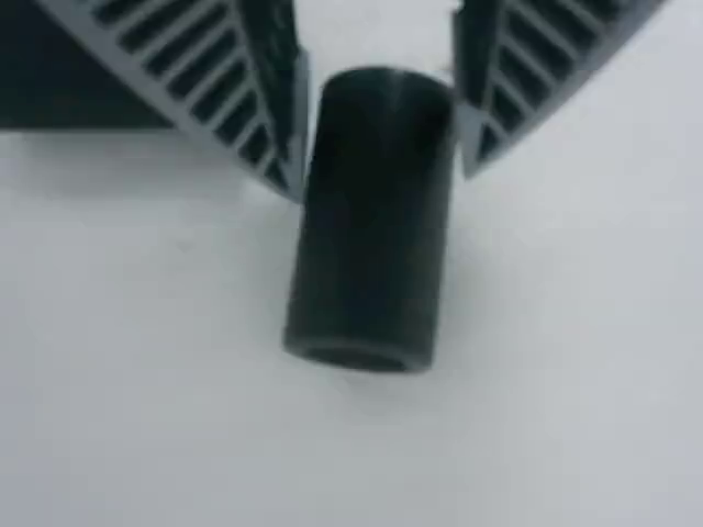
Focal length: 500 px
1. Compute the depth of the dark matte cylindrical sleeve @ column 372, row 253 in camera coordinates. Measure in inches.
About 3.4 inches.
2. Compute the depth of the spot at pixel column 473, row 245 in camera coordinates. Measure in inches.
About 5.4 inches.
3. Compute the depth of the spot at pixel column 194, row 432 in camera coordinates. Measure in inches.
About 6.6 inches.
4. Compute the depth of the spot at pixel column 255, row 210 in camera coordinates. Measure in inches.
About 5.7 inches.
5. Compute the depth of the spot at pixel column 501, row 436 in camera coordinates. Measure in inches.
About 5.8 inches.
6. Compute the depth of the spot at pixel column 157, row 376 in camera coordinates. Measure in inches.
About 6.5 inches.
